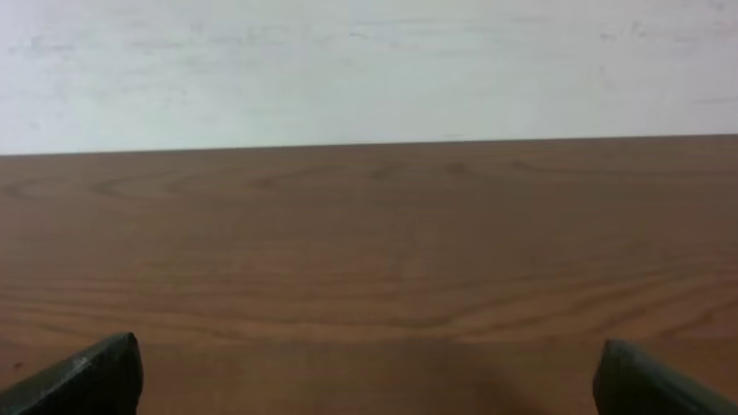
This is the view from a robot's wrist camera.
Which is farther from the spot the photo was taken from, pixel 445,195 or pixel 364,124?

pixel 364,124

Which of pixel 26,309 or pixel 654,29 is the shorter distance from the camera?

pixel 26,309

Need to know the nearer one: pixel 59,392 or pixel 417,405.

pixel 59,392

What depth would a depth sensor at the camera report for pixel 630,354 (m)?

0.085 meters

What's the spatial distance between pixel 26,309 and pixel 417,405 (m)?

0.318 meters

